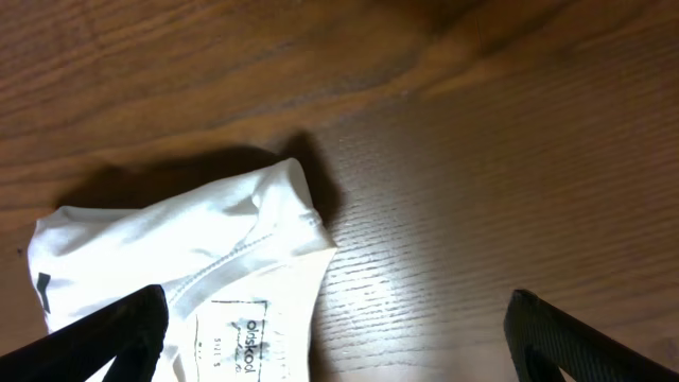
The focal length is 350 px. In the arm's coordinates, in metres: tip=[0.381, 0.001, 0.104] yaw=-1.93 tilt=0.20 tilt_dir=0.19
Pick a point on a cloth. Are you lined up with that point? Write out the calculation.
Cloth: at (229, 243)
Going straight down, the gripper lands at: (358, 200)
Gap right in the image ≈ -0.064 m
Gap up in the image ≈ -0.014 m
Image right, in the arm's axes = (cos(yaw), sin(yaw)) = (cos(-1.93), sin(-1.93)) = (-0.352, -0.936)
Image up, in the arm's axes = (-sin(yaw), cos(yaw)) = (0.936, -0.352)
Move = gap right × image right + gap up × image up = -0.064 × (-0.352, -0.936) + (-0.014) × (0.936, -0.352) = (0.009, 0.065) m
Goal = tip + move = (0.381, 0.001) + (0.009, 0.065) = (0.390, 0.066) m
Distance to move = √(0.009² + 0.065²) = 0.066 m
Lined up (within 0.02 m)? 0.066 ≥ 0.02, so no
